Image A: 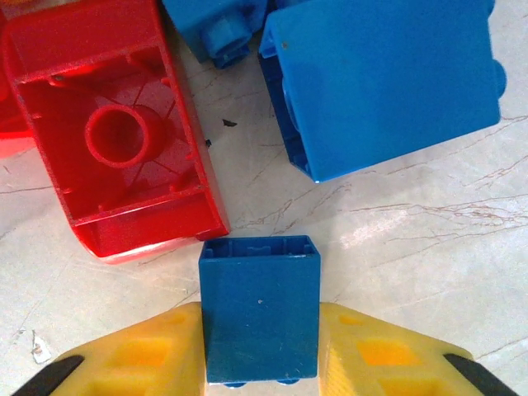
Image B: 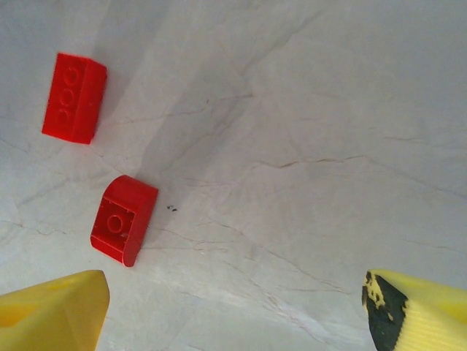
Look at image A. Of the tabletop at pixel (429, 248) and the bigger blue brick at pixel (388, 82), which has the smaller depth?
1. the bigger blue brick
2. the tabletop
1.
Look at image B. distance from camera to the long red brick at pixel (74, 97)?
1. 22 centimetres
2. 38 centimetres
1.
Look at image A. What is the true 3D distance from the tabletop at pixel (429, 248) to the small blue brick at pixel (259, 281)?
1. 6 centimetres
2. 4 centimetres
1.
